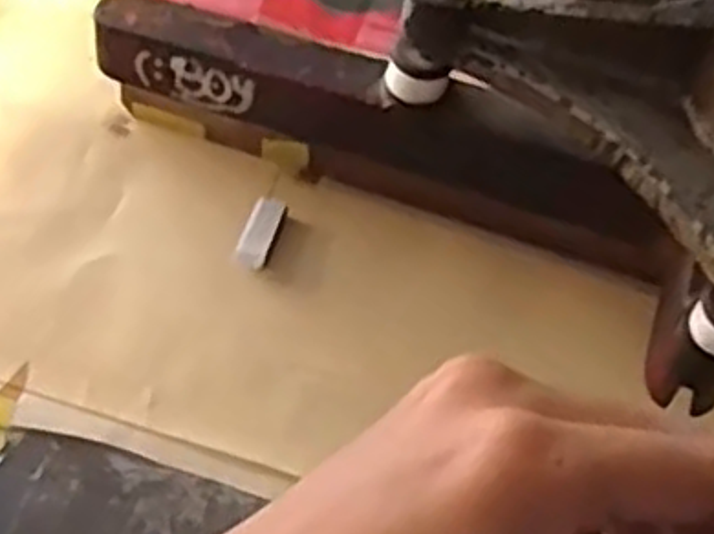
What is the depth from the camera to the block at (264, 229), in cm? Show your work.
Edges: (278, 199), (244, 269)
Physical span across the view ≈ 3.0 cm
Apparent span = √((278 - 244)² + (269 - 199)²) = 78 px
Focal length ≈ 1120 px
Distance from the camera = focal length × physical span / apparent span = 1120 × 3.0 / 78 = 43.1 cm
